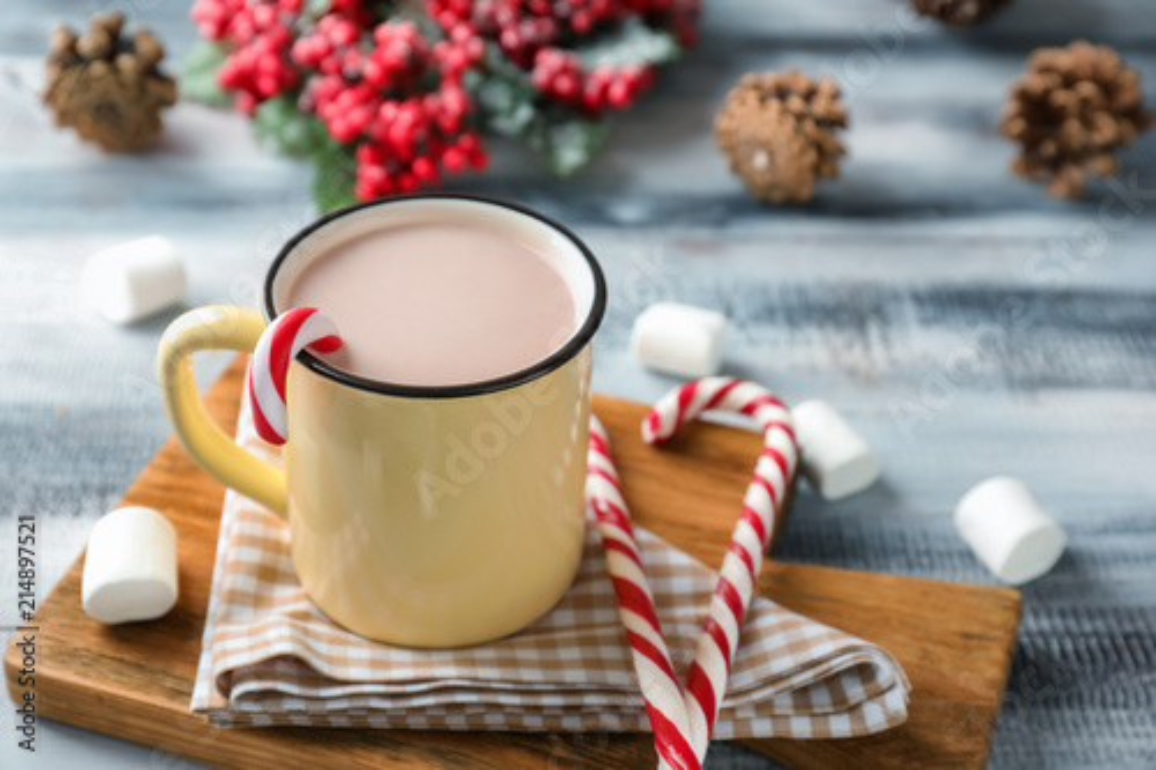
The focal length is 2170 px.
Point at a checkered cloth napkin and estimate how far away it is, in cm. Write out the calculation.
Pixel: (519, 669)
Edge pixels: (206, 634), (907, 683)
Size in pixels = sqrt((907 - 206)^2 + (683 - 634)^2) = 703 px
Physical size: about 17.2 cm
Depth = focal length * physical size / size in pixels = 2170 * 17.2 / 703 = 53.1 cm
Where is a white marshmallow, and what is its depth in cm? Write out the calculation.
Pixel: (130, 567)
Edge pixels: (114, 623), (142, 507)
Size in pixels = sqrt((142 - 114)^2 + (623 - 507)^2) = 119 px
Physical size: about 3.0 cm
Depth = focal length * physical size / size in pixels = 2170 * 3.0 / 119 = 54.7 cm
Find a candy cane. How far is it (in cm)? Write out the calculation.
Pixel: (731, 567)
Edge pixels: (671, 761), (717, 378)
Size in pixels = sqrt((717 - 671)^2 + (761 - 378)^2) = 386 px
Physical size: about 10.0 cm
Depth = focal length * physical size / size in pixels = 2170 * 10.0 / 386 = 56.2 cm
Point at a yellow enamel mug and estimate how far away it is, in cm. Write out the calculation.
Pixel: (415, 454)
Edge pixels: (267, 278), (549, 606)
Size in pixels = sqrt((549 - 267)^2 + (606 - 278)^2) = 433 px
Physical size: about 10.1 cm
Depth = focal length * physical size / size in pixels = 2170 * 10.1 / 433 = 50.6 cm
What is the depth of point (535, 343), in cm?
50.1
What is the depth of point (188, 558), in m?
0.56
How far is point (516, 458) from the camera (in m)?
0.50
